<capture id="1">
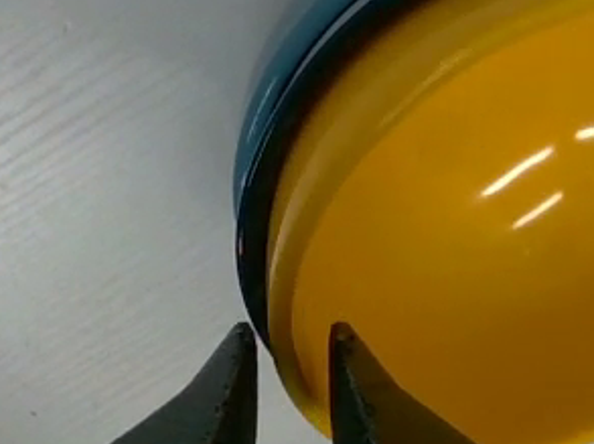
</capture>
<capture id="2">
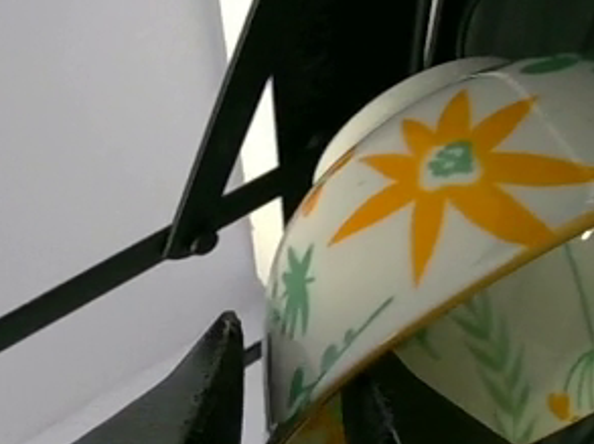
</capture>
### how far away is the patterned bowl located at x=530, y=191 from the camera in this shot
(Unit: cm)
9.9 cm.

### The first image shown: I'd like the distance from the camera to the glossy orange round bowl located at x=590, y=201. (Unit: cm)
The depth is 18.3 cm.

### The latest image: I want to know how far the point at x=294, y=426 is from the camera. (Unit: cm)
Approximately 11.7 cm.

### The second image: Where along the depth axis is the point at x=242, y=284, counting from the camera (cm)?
Its depth is about 78.1 cm.

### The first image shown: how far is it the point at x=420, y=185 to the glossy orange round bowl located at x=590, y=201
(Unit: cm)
Somewhere around 4.0 cm.

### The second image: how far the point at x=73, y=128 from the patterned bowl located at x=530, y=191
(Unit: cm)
Estimated: 45.0 cm.

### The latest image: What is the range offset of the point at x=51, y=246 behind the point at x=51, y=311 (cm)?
38.5 cm behind.

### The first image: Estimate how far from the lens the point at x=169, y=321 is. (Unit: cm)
Roughly 23.4 cm from the viewpoint.

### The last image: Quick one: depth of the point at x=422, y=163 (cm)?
11.2 cm from the camera.

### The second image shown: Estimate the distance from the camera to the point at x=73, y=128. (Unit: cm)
It's roughly 51.1 cm from the lens.

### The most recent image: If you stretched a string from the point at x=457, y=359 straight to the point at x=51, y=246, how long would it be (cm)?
The distance is about 45.2 cm.

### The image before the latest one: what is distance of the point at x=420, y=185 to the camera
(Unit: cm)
That's 18.2 cm.

